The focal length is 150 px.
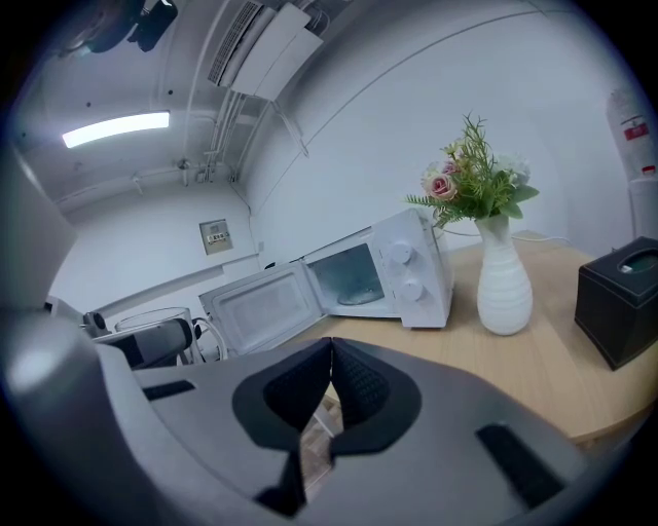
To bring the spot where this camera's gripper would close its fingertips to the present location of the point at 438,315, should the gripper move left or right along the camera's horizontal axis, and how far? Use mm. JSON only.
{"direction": "right", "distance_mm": 220}

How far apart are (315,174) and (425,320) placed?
5.245ft

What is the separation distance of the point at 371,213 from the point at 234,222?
2.498 metres

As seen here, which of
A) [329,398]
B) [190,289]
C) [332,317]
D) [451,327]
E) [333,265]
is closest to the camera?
[329,398]

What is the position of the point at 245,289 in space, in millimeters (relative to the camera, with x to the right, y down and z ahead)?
(-274, 84, 455)

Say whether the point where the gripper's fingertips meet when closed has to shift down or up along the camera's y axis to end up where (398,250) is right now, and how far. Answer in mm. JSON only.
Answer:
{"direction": "up", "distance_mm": 76}

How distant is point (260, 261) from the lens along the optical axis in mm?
2749

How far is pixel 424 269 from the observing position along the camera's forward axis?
26.2 centimetres

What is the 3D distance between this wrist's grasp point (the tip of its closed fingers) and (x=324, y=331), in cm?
42.7

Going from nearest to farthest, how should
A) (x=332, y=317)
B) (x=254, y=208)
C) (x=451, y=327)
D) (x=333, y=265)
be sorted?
(x=451, y=327)
(x=332, y=317)
(x=333, y=265)
(x=254, y=208)

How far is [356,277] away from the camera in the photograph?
764mm

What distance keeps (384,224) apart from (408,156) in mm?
968

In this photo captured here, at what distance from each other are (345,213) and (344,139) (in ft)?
2.165

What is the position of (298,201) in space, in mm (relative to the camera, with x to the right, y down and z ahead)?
(-381, -715, 1729)

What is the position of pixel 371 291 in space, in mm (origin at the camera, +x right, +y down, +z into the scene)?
(150, 106, 562)

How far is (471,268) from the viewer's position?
46.4 cm

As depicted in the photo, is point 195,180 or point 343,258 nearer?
point 343,258

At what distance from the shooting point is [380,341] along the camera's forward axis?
0.336m

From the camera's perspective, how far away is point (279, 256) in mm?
2362

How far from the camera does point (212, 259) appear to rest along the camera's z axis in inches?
86.74

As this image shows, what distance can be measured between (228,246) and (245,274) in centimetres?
58.3

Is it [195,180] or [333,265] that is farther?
[195,180]

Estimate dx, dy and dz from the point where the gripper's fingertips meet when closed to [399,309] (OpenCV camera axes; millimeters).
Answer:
(161, 54, 221)

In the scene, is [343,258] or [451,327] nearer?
[451,327]

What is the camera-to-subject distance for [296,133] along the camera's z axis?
1.439m

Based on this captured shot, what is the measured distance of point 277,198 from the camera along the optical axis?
2008 millimetres

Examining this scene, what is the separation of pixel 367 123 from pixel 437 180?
4.125ft
